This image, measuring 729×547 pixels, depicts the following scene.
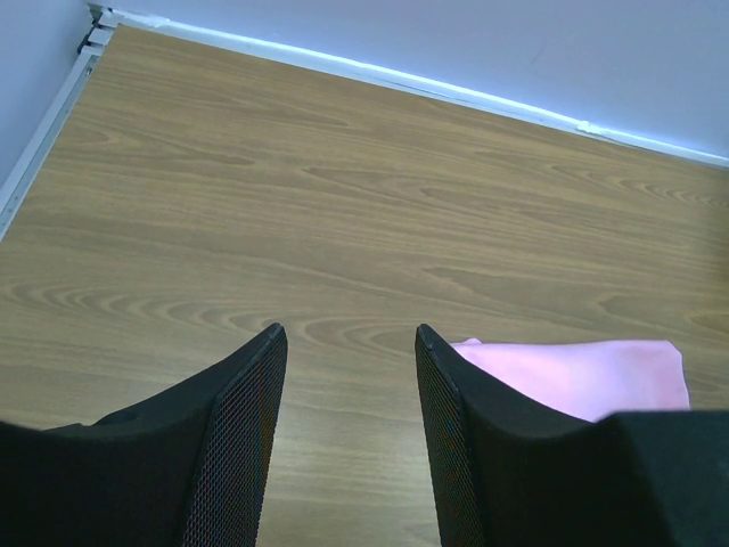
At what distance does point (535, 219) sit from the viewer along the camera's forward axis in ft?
1.595

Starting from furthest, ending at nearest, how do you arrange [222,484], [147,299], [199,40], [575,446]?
[199,40]
[147,299]
[222,484]
[575,446]

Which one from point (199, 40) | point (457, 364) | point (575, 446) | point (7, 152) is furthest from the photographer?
point (199, 40)

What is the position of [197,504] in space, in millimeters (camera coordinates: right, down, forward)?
(-28, 37, 72)

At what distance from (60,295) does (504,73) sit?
52.1cm

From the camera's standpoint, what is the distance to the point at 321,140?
1.549 ft

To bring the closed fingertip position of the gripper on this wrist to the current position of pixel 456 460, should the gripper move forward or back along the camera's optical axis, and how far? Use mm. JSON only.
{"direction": "back", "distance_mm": 69}

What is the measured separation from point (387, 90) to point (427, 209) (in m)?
0.167

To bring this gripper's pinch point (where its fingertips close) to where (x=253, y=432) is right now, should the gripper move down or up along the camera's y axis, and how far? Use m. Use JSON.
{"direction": "down", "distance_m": 0.017}

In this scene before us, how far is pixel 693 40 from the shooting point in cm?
48.2

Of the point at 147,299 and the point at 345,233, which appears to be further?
the point at 345,233

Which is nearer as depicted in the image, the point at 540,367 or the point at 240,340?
the point at 240,340

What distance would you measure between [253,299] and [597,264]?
35.9 centimetres

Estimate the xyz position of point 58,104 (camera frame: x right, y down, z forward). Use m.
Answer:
(-0.307, -0.174, 0.438)

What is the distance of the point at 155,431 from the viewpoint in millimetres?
63

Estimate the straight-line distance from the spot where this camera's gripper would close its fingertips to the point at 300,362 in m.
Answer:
0.229

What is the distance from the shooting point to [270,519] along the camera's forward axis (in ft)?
1.036

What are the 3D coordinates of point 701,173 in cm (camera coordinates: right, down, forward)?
(43.9, -13.8, 58.0)

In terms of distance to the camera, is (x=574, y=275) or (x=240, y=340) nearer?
(x=240, y=340)

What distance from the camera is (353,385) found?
0.368m

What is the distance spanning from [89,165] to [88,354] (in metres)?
0.180

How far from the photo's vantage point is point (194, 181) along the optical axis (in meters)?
0.420

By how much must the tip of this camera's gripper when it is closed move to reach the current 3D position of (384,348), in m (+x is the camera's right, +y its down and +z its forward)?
(0.021, 0.041, 0.239)

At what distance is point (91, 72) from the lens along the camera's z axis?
0.450 m

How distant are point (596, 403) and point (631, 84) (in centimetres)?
39.1

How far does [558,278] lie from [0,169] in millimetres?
540

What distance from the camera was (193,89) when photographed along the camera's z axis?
466mm
